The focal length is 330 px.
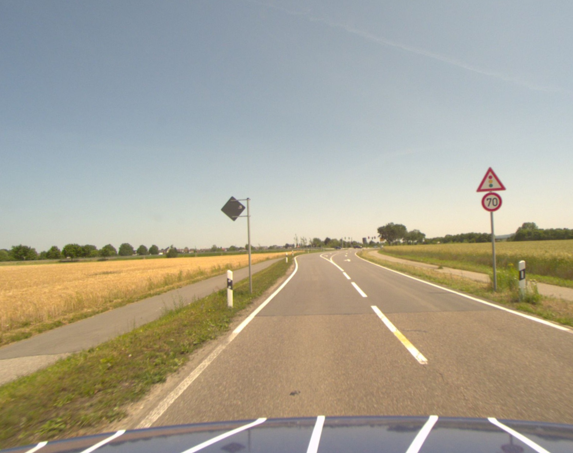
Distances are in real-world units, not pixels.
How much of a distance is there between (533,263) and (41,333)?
71.4ft

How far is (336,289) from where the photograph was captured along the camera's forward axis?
40.7 feet

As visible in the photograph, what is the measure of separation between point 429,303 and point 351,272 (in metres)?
11.3

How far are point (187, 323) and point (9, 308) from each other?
7.53 meters

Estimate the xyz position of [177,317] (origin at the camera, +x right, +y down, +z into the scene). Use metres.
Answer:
(-3.16, 2.71, 10.14)

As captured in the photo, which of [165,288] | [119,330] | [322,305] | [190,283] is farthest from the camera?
[190,283]

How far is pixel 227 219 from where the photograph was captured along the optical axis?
36.5 feet

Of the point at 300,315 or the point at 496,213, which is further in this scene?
the point at 496,213

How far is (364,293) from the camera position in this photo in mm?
11042

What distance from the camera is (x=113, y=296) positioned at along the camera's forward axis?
52.3 ft

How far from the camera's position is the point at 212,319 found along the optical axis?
7.90 meters

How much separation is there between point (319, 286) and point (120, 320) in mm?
7094

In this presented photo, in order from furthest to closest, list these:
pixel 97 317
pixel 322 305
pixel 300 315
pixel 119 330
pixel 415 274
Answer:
pixel 415 274 > pixel 97 317 > pixel 119 330 > pixel 322 305 > pixel 300 315

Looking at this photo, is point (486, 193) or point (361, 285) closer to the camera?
point (486, 193)

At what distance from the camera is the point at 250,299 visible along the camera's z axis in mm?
10534

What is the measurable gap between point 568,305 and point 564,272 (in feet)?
25.7

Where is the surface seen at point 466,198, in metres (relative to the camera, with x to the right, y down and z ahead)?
(5.56, -0.87, 9.78)

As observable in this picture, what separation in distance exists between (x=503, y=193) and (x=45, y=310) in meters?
15.2

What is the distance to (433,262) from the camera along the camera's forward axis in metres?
27.9

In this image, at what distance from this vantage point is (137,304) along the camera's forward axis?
15.2m

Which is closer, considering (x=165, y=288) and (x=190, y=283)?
(x=165, y=288)

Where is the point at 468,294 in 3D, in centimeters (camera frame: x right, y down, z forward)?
(583, 215, 993)

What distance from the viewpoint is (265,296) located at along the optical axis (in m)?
11.5
